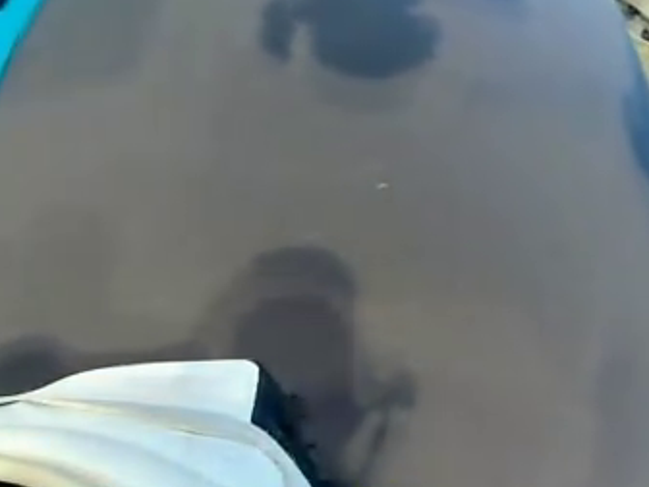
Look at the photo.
(1) From where this photo was taken, how far away is the spot at pixel (265, 101)?
A: 26.8 cm B: 7.8 cm C: 11.8 cm D: 17.8 cm
Solution: A
(2) please estimate depth for the spot at pixel (116, 105)
A: 26.1 cm B: 50.2 cm C: 13.5 cm
Solution: A
(3) Work out how far the spot at pixel (315, 161) is from the camera's viewpoint.
A: 25.9 cm B: 36.9 cm
Solution: A
(4) Give me the direct distance from the spot at pixel (462, 37) to the spot at pixel (265, 101).
A: 17.7 cm B: 28.2 cm
Solution: A
